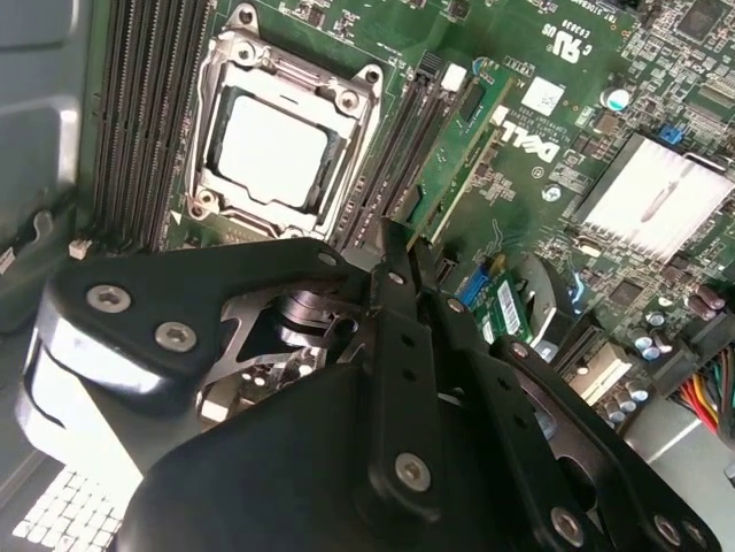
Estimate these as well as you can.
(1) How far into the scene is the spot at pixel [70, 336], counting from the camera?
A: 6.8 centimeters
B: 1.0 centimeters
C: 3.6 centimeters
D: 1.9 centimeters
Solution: A
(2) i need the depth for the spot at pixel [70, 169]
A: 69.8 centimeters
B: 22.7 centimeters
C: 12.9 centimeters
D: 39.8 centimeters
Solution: B
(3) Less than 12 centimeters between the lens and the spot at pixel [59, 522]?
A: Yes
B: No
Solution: B
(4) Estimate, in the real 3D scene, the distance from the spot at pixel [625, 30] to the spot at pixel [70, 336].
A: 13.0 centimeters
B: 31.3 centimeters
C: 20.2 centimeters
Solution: C
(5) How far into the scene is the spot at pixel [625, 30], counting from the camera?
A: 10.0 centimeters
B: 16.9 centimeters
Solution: B
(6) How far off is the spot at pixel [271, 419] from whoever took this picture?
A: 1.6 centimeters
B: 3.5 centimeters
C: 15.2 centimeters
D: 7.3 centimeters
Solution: D
